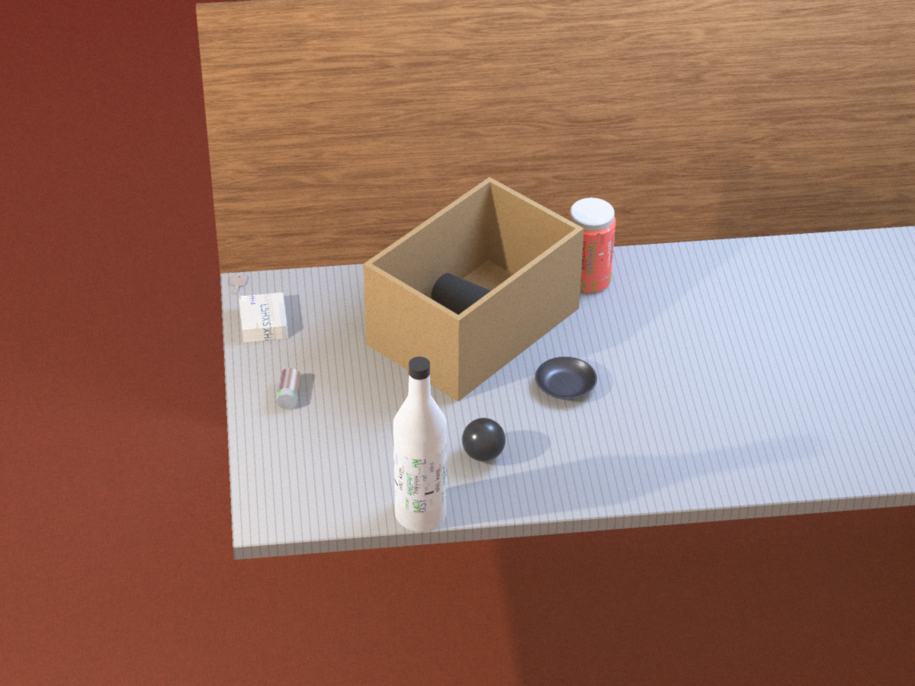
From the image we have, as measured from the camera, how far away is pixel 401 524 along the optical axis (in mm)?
3112

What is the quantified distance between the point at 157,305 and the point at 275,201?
0.75 m

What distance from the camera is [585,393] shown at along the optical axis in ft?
10.82

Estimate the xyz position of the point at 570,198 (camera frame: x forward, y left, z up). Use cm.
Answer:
(395.9, -21.3, 27.2)

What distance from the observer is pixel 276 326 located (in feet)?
11.14

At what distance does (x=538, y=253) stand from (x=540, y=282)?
0.444ft

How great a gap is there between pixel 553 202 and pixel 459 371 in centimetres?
77.9

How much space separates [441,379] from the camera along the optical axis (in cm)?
330.9

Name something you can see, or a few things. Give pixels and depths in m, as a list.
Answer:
- box (263, 317): 3.410 m
- battery (288, 389): 3.280 m

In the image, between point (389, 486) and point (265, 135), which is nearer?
point (389, 486)

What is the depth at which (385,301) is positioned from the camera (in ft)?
10.84

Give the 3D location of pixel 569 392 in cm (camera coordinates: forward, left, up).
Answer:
(332.1, -17.6, -7.8)

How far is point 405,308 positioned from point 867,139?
3.705 feet

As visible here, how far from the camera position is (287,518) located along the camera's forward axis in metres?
3.12

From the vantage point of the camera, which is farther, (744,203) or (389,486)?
(744,203)

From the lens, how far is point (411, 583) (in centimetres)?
395.9

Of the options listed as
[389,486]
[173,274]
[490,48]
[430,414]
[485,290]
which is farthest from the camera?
[173,274]

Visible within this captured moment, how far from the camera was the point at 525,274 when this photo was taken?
3287 millimetres
